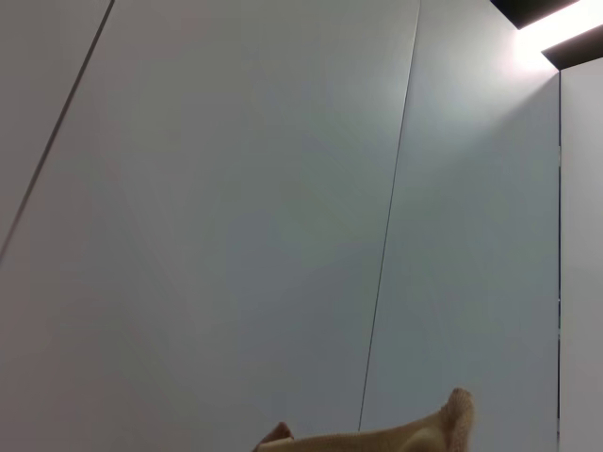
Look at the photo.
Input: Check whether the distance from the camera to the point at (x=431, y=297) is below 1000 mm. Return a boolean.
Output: true
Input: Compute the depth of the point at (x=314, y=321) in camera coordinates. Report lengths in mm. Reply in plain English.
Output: The point at (x=314, y=321) has a depth from the camera of 620 mm.
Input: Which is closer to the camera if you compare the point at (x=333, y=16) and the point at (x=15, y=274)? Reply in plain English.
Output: Between the point at (x=333, y=16) and the point at (x=15, y=274), the one closer to the camera is the point at (x=15, y=274).
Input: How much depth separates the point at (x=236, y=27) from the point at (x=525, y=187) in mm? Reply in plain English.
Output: The extra depth of the point at (x=525, y=187) over the point at (x=236, y=27) is 352 mm.
